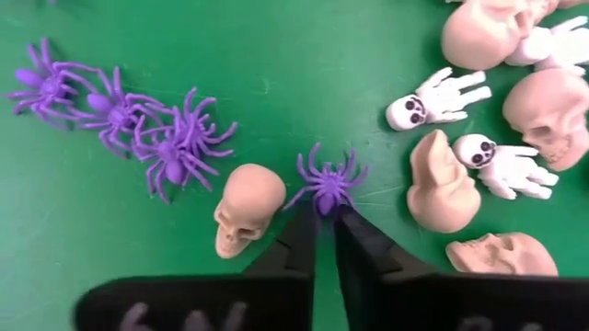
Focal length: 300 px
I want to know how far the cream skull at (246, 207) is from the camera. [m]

About 0.089 m.

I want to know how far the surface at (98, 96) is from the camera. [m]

About 0.104 m.

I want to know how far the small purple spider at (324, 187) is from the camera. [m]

About 0.106 m.

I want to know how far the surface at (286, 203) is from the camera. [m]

About 0.109 m.

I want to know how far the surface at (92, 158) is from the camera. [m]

About 0.108 m.

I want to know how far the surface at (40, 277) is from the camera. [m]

About 0.106 m.

